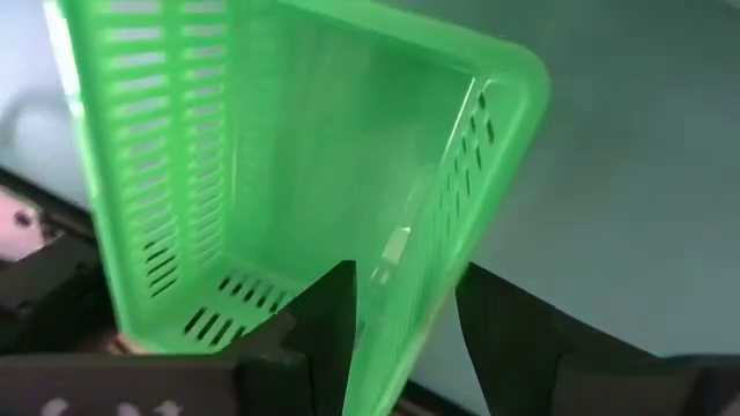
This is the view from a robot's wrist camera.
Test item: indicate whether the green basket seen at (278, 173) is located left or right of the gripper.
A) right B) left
B)
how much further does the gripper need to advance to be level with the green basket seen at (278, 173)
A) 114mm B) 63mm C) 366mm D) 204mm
B)
